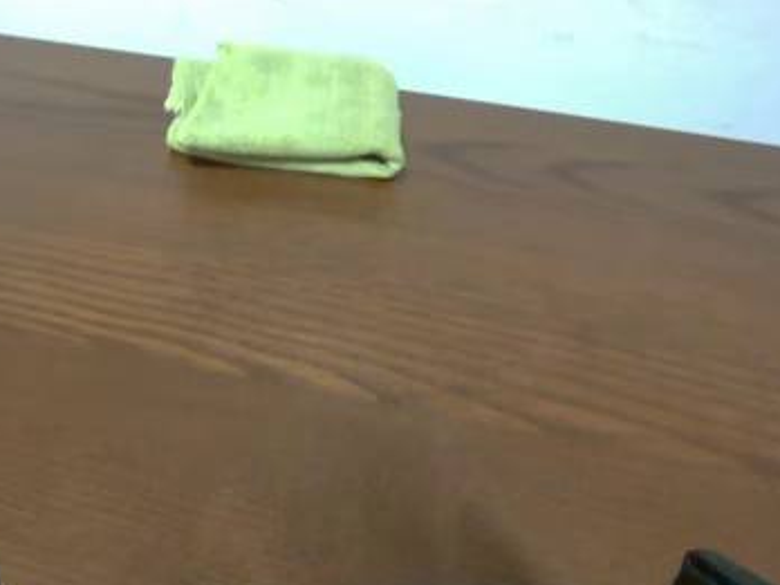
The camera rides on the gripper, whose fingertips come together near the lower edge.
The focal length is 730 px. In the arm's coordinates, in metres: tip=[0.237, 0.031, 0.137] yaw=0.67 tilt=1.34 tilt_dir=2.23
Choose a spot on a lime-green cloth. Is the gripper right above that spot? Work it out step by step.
Lime-green cloth: at (281, 108)
Spot straight below the gripper: below the picture
Gap right in the picture ≈ -0.024 m
Gap up in the picture ≈ 0.402 m
Picture right, in the arm's axes = (cos(yaw), sin(yaw)) = (cos(0.67), sin(0.67)) = (0.784, 0.621)
Picture up, in the arm's axes = (-sin(yaw), cos(yaw)) = (-0.621, 0.784)
Move = gap right × picture right + gap up × picture up = -0.024 × (0.784, 0.621) + 0.402 × (-0.621, 0.784) = (-0.268, 0.300) m
Target = tip + move = (0.237, 0.031) + (-0.268, 0.300) = (-0.031, 0.331) m
Length of the move = √((-0.268)² + 0.300²) = 0.402 m
Lined up (within 0.02 m)? 0.402 ≥ 0.02, so no
